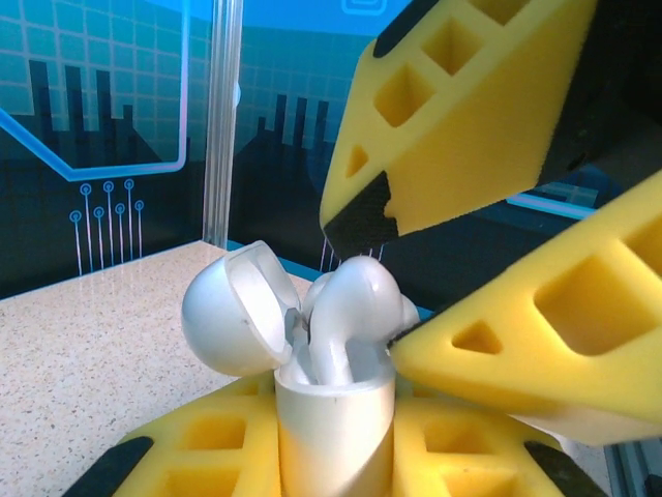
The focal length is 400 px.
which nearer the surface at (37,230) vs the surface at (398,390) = the surface at (398,390)
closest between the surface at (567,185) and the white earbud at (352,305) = the white earbud at (352,305)
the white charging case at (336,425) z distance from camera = 6.1 cm
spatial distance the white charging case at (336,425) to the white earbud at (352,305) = 2.0 cm
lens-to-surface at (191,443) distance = 6.4 cm
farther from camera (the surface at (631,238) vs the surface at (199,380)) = the surface at (199,380)
